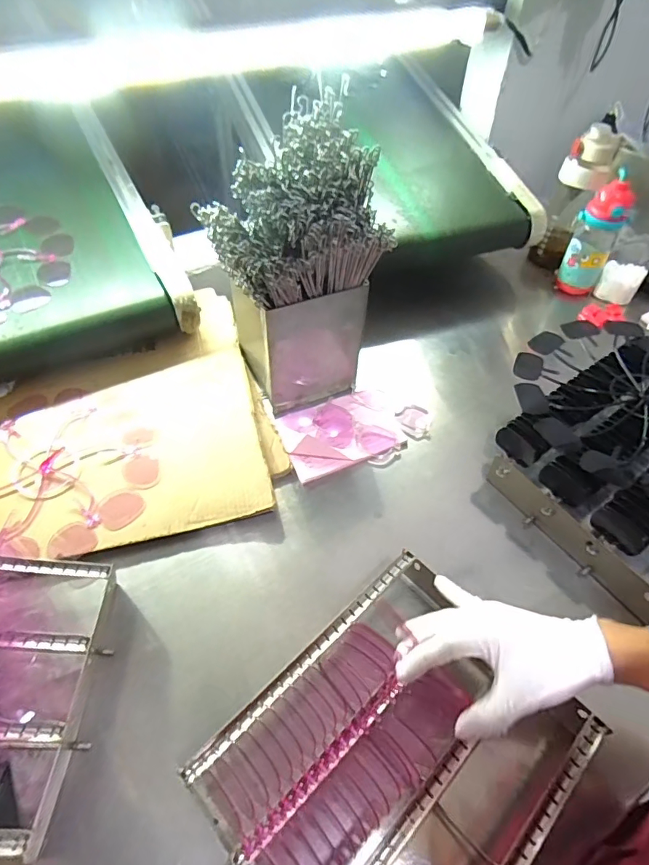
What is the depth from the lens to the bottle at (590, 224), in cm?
90.4
